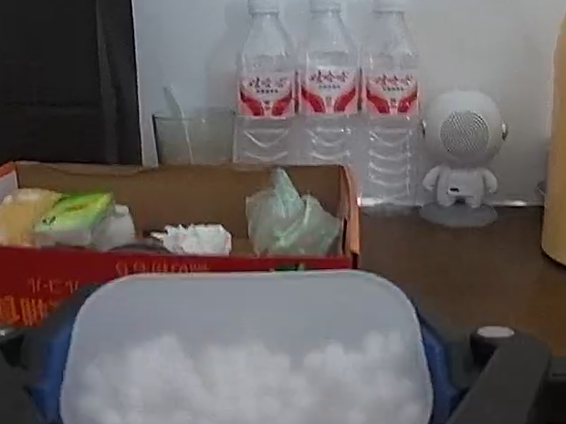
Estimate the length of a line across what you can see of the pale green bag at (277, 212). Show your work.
Real span ≈ 6.9 cm
Edges: (246, 212), (330, 212)
Span in the image = 330 - 246 = 84 px
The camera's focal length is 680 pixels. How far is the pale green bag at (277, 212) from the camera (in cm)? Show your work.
Depth = focal length × real span / span in the image = 680 × 6.9 / 84 = 55.9 cm
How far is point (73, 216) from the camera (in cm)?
51.2
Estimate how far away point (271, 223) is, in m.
0.546
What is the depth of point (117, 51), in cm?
66.5
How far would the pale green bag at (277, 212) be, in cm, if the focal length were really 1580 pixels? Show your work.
Depth = focal length × real span / span in the image = 1580 × 6.9 / 84 = 129.8 cm
